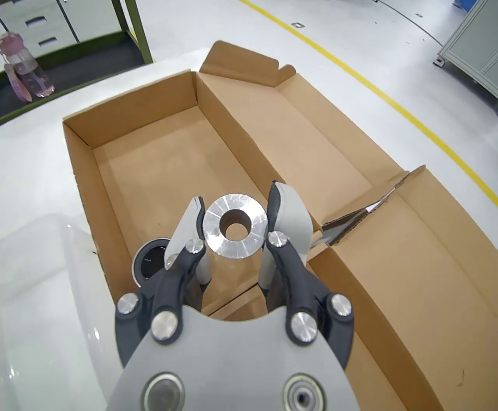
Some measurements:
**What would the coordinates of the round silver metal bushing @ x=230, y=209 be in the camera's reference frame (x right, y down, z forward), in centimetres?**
(-0.7, 0.7, 11.3)

